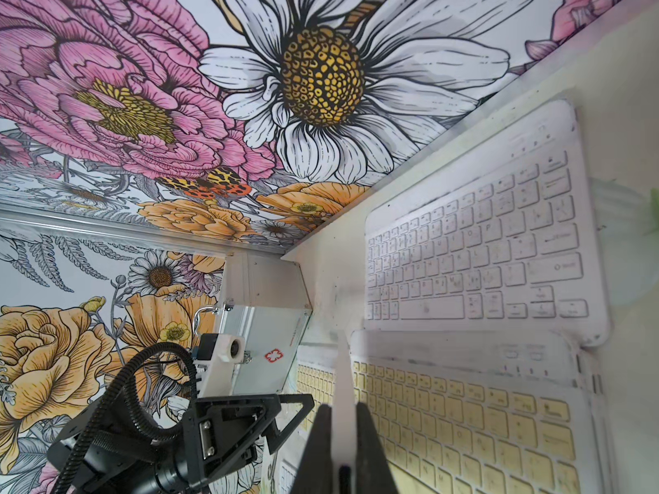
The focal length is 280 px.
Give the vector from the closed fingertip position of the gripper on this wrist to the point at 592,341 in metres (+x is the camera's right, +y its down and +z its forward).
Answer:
(0.144, -0.004, 0.055)

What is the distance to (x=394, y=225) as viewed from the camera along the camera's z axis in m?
0.329

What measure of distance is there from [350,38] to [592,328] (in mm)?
242

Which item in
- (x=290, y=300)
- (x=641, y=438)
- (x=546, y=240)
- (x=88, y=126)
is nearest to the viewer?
(x=641, y=438)

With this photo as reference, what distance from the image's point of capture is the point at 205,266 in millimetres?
781

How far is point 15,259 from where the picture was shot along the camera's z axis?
0.628 m

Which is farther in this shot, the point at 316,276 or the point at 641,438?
the point at 316,276

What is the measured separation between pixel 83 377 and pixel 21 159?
44.9 centimetres

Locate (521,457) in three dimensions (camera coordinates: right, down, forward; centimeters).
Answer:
(11.3, 11.6, 15.2)

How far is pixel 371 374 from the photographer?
294 mm

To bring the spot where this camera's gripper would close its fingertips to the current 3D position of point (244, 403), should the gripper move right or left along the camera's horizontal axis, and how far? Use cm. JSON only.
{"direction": "left", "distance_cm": 8.8}

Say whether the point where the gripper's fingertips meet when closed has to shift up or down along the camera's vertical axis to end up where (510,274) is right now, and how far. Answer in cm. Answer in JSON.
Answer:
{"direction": "up", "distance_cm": 3.5}

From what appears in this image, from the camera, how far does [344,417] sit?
3.24 inches

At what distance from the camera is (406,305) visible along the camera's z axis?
0.290 metres

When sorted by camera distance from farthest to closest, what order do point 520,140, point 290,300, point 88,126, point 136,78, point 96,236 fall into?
point 96,236 > point 290,300 > point 88,126 > point 136,78 > point 520,140

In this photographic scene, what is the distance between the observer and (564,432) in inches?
5.39

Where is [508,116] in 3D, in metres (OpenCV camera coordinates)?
(0.146, -0.098, 0.221)

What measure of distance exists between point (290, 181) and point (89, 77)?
0.234m

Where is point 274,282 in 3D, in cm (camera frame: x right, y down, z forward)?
(-11.0, 6.9, 56.6)

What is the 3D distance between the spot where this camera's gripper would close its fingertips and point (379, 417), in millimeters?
213

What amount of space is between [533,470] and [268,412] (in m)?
0.215

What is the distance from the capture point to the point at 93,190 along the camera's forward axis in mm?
524

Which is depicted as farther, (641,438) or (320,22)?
(320,22)

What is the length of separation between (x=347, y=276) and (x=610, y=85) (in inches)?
13.06

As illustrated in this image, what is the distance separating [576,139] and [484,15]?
100 millimetres

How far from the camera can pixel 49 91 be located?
0.300 metres

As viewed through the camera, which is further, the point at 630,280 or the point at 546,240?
the point at 546,240
